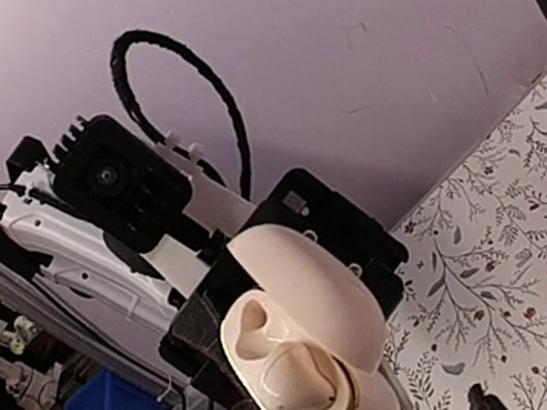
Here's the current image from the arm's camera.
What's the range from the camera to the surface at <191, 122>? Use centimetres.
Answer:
The depth at the surface at <191, 122> is 64.3 centimetres.
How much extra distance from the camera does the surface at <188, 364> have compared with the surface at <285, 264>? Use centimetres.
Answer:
Subtracting the depth of the surface at <285, 264> from that of the surface at <188, 364> gives 9.6 centimetres.
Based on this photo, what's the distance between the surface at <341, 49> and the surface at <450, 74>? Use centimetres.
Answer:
The straight-line distance between the surface at <341, 49> and the surface at <450, 74> is 16.3 centimetres.
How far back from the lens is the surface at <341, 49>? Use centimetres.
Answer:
The surface at <341, 49> appears at a camera distance of 63.9 centimetres.
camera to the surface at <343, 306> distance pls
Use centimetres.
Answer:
The surface at <343, 306> lies at roughly 10.4 centimetres from the camera.
